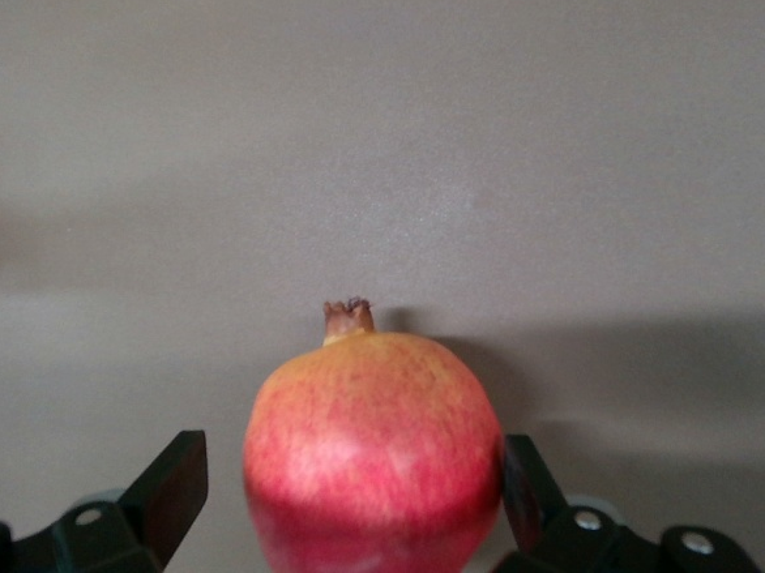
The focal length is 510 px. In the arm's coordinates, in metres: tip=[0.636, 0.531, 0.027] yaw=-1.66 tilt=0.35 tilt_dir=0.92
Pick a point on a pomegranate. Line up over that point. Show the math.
Pomegranate: at (372, 441)
Where the gripper would land: (359, 445)
Error right in the image ~ 0.017 m
Error up in the image ~ 0.013 m
Image right, in the arm's axes = (cos(yaw), sin(yaw)) = (cos(-1.66), sin(-1.66)) = (-0.089, -0.996)
Image up, in the arm's axes = (-sin(yaw), cos(yaw)) = (0.996, -0.089)
Move = error right * image right + error up * image up = 0.017 * (-0.089, -0.996) + 0.013 * (0.996, -0.089) = (0.011, -0.018) m
New position = tip + move = (0.636, 0.531) + (0.011, -0.018) = (0.647, 0.513) m
Length of the move = sqrt(0.011**2 + (-0.018)**2) = 0.021 m
Already lined up (within 0.02 m)? 0.021 >= 0.02, so no
